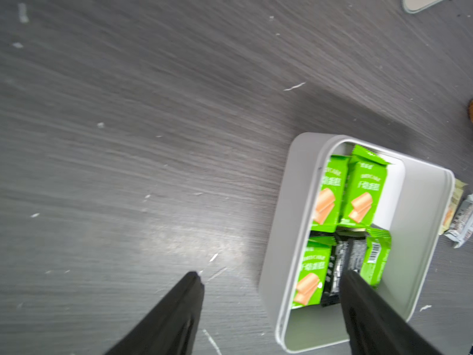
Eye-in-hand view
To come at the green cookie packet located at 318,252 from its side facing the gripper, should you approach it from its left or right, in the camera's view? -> left
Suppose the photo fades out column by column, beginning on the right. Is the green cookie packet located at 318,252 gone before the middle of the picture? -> yes
